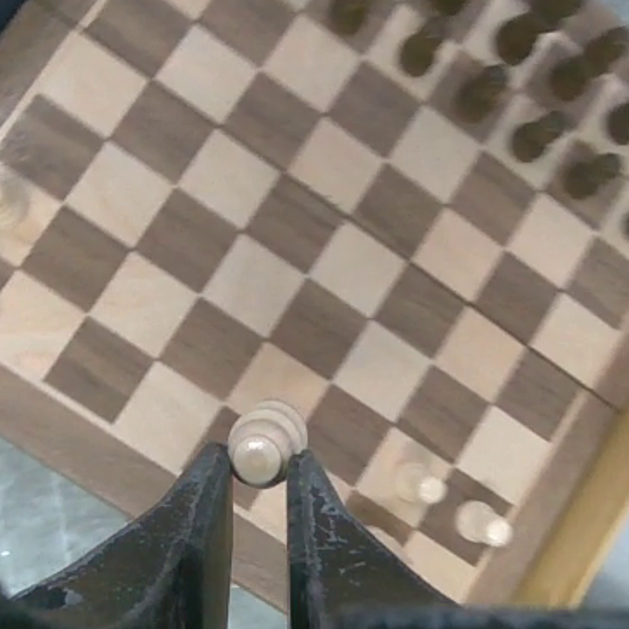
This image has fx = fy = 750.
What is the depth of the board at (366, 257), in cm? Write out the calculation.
Physical span ≈ 28.5 cm
Edge pixels: (6, 33), (614, 412)
Span in the image = √((614 − 6)² + (412 − 33)²) = 716 px
Distance = focal length × physical span ÷ span in the image = 750 × 28.5 ÷ 716 = 29.9 cm
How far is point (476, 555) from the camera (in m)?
0.304
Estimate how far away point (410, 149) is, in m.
0.302
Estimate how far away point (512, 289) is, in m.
0.308
